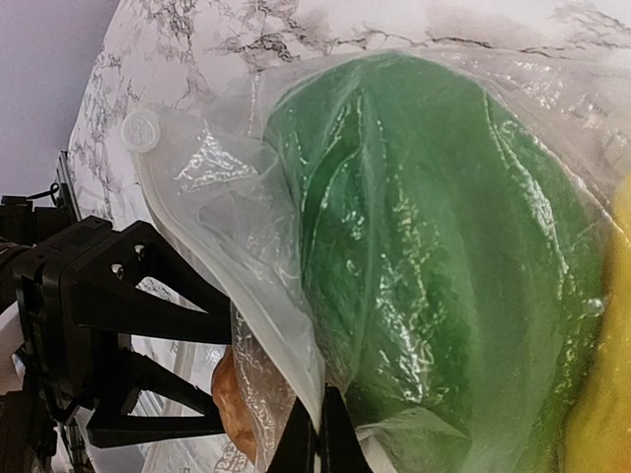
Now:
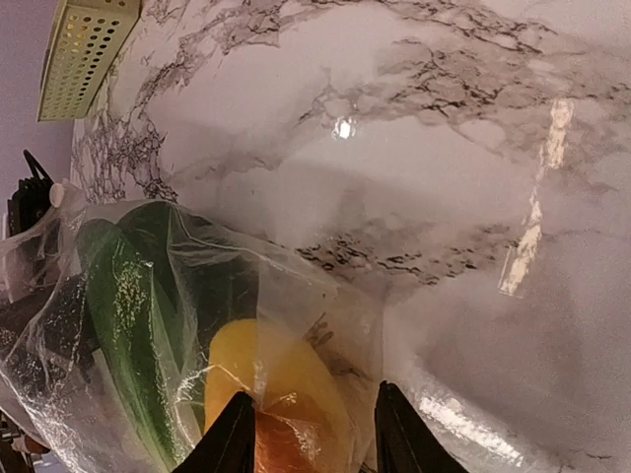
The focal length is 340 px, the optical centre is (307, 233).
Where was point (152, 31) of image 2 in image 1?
out of view
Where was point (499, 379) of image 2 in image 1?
out of view
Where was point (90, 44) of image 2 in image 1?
out of view
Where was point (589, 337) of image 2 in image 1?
out of view
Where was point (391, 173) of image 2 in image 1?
out of view
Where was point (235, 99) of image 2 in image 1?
out of view
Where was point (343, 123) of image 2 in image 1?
out of view
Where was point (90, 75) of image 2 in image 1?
out of view
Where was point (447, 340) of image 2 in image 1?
out of view
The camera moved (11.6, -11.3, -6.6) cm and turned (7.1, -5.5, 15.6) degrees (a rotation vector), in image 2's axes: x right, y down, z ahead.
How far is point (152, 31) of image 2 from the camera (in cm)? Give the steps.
Match in image 1: out of view, so can't triangulate
Estimated depth ~ 24.4 cm
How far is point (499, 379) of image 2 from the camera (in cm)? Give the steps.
Match in image 1: out of view, so can't triangulate
Estimated depth ~ 8.4 cm
